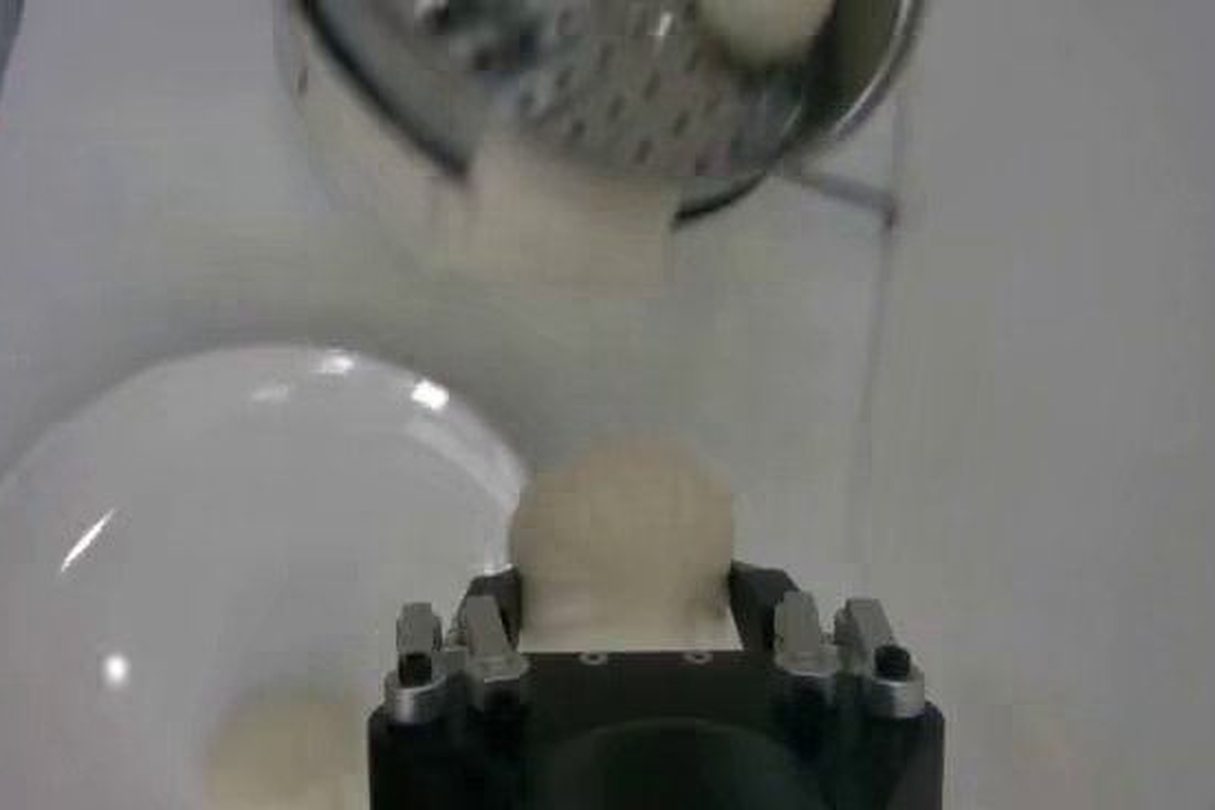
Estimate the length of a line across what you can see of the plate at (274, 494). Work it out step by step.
Actual size ≈ 18.0 cm
Edge pixels: (102, 399), (272, 687)
Size in pixels = √((272 - 102)² + (687 - 399)²) = 334 px
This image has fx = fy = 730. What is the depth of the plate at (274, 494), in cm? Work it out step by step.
Distance from the camera = focal length × actual size / size in pixels = 730 × 18.0 / 334 = 39.3 cm
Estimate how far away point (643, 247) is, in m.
0.294
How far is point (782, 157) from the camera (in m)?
0.311
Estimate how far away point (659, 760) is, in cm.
12.9
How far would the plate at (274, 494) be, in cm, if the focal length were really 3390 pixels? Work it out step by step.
Distance from the camera = focal length × actual size / size in pixels = 3390 × 18.0 / 334 = 182.7 cm
